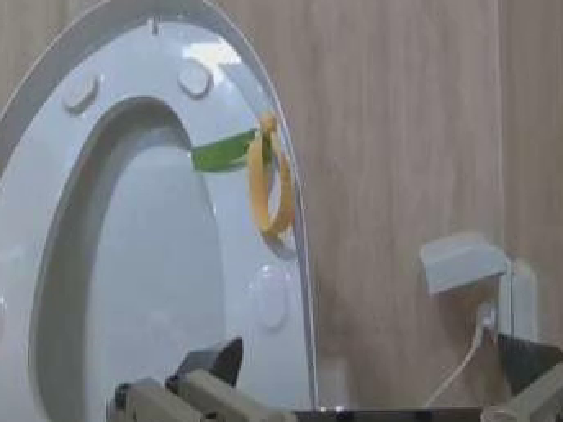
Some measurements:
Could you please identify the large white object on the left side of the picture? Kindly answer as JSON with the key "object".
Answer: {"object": "toilet seat"}
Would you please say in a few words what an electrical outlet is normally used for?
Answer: Supplying power to plugged-in devices
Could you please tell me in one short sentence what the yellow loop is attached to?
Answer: The yellow loop is attached to the underside of the raised toilet seat.
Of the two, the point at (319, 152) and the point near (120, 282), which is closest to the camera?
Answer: the point near (120, 282)
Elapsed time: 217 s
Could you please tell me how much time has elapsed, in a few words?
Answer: 217 seconds
